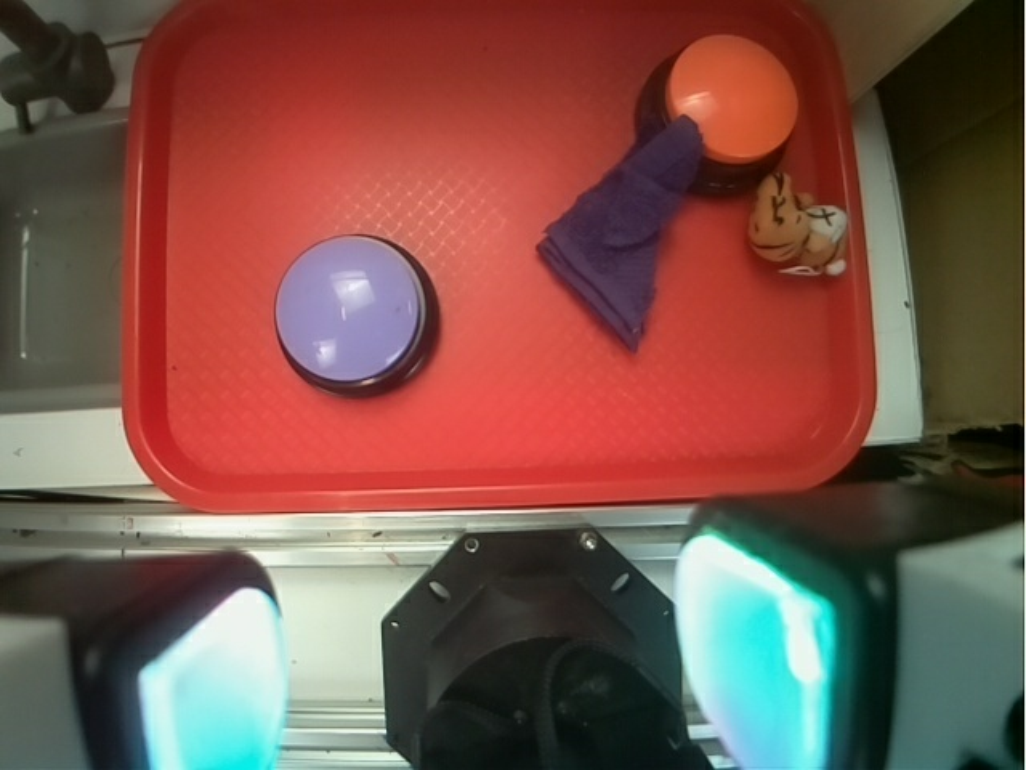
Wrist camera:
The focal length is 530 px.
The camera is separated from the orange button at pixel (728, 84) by 10.3 inches.
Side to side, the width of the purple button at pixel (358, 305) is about 3.2 inches.
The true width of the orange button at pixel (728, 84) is 2.7 inches.
